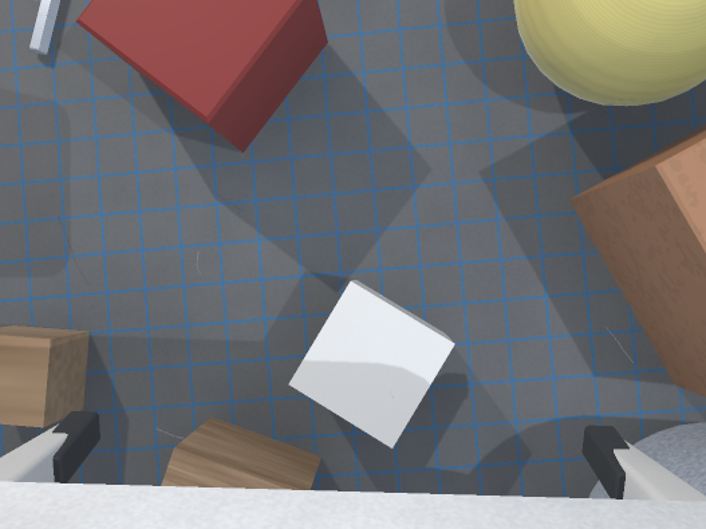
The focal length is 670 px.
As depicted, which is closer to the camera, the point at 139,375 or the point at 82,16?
the point at 82,16

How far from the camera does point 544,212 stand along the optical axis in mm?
210

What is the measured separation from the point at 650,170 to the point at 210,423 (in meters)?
0.143

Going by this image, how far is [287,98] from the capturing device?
21.4 cm

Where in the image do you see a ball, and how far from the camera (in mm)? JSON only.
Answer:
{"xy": [638, 7], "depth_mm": 153}

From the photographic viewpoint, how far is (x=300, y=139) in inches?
8.43

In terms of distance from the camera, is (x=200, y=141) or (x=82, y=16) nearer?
(x=82, y=16)

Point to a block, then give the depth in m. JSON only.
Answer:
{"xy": [373, 363], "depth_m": 0.180}

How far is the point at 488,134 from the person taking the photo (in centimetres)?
21.1

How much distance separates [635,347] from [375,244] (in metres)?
0.087

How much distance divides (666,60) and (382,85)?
0.278ft

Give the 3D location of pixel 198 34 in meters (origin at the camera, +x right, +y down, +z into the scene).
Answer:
(-0.040, -0.059, 0.171)

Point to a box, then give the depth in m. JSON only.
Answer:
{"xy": [702, 253], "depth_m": 0.143}

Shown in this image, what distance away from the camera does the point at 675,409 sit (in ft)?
0.681

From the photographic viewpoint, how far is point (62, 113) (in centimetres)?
21.8

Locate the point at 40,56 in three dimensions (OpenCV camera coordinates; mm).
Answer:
(-103, -68, 219)

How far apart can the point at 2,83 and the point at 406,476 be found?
0.183m

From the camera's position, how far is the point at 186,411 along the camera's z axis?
0.215m

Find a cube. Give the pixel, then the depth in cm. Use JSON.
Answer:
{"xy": [210, 24], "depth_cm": 17.0}

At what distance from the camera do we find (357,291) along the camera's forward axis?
18.0 cm
